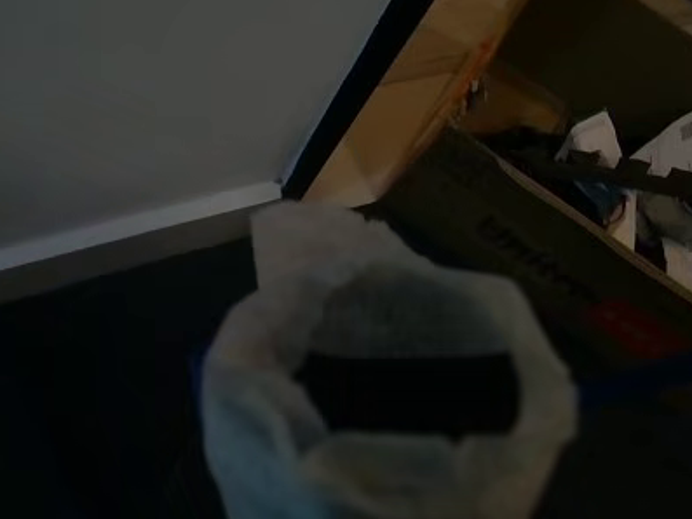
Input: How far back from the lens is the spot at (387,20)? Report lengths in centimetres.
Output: Looks like 44.3 centimeters.
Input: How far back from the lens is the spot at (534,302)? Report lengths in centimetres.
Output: Looks like 76.3 centimeters.
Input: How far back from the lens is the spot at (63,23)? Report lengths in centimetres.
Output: Looks like 32.6 centimeters.
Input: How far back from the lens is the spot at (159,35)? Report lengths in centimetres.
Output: Looks like 36.8 centimeters.
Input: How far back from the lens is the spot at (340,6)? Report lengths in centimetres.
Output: Looks like 41.4 centimeters.
